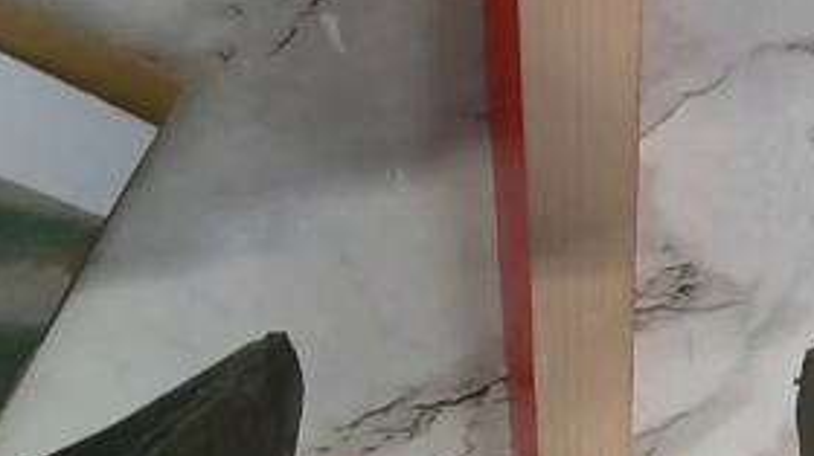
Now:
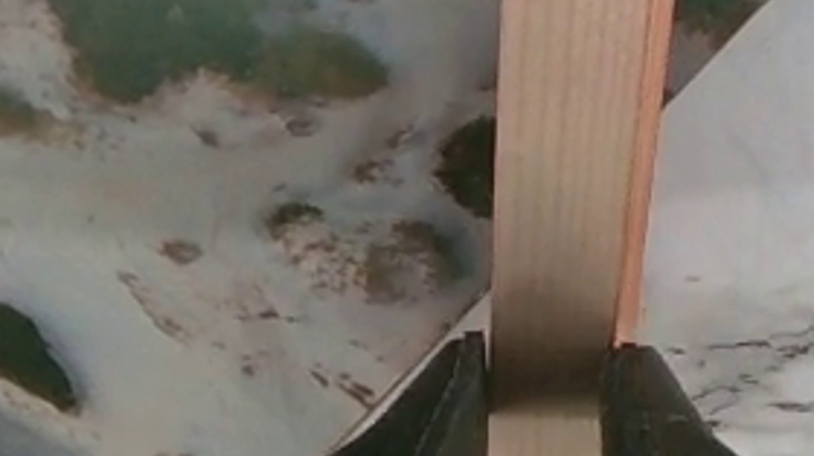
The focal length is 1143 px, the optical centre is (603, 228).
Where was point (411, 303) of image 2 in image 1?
out of view
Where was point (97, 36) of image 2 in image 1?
out of view
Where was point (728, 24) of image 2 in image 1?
[78, 249]
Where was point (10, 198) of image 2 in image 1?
out of view
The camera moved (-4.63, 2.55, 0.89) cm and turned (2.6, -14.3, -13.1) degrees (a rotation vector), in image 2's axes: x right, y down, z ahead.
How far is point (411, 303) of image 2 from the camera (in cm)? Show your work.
In image 1: out of view, so can't triangulate
Depth ≈ 18.0 cm
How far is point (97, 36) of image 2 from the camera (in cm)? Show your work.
In image 1: out of view, so can't triangulate
Depth ≈ 15.3 cm
